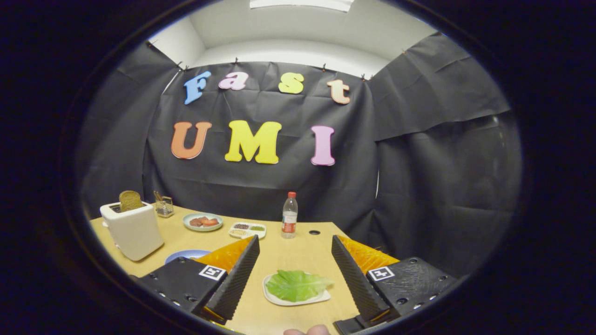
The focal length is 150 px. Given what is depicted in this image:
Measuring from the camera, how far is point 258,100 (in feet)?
3.059

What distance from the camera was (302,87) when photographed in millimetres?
991

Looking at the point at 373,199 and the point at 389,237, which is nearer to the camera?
the point at 389,237

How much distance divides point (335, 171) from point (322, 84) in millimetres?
804

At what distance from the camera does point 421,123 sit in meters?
0.568

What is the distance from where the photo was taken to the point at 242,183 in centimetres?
88.8

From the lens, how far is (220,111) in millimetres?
875

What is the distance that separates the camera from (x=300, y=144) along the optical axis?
0.972 metres

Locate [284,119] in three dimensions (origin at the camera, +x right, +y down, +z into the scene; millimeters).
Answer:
(-122, -396, 965)

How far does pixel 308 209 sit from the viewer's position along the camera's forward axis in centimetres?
97.1

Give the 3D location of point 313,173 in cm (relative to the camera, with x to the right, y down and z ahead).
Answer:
(7.1, 2.4, 97.6)

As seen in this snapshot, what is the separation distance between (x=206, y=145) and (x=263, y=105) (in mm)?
508

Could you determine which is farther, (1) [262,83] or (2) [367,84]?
(2) [367,84]

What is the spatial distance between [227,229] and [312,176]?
628 mm

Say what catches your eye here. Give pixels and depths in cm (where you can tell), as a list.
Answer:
- leafy greens (298, 284)
- table (298, 246): 51.9 cm
- small white tray (275, 299)
- white toaster (132, 229)
- blue plate (185, 254)

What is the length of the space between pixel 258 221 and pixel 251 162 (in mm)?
421

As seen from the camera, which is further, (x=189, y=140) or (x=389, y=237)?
(x=189, y=140)

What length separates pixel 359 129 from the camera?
1.012 m
